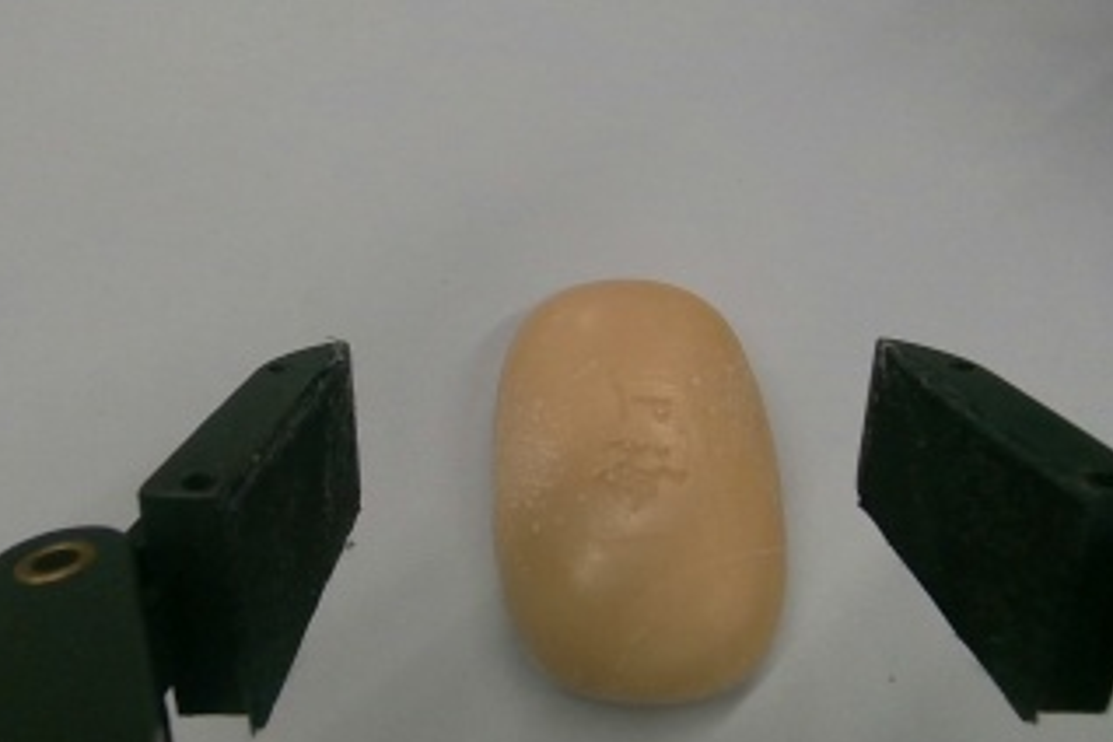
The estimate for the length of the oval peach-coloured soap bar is 3 inches.
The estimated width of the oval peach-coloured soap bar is 2 inches.
